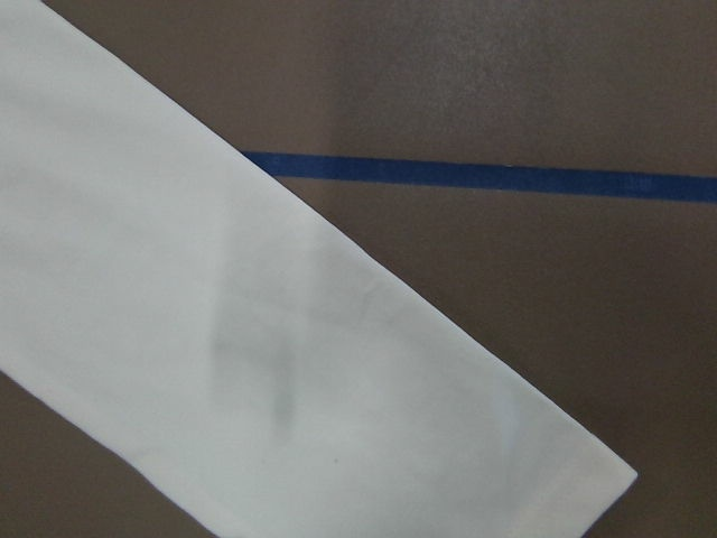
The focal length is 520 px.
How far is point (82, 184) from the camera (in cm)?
23.1
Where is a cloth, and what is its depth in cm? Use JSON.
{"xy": [187, 313], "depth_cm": 21.9}
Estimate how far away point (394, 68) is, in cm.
21.8
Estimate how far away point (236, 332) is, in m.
0.216
